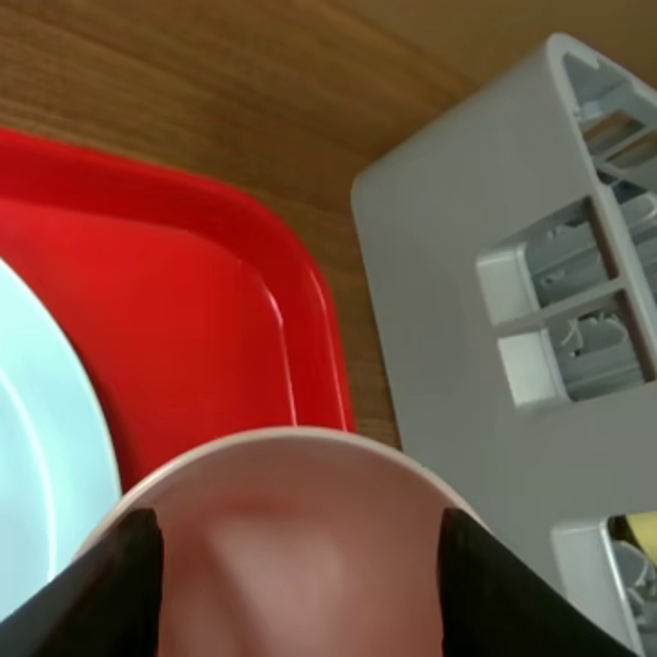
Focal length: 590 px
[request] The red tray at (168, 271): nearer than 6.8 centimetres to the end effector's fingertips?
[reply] No.
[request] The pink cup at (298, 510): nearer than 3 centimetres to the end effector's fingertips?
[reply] Yes.
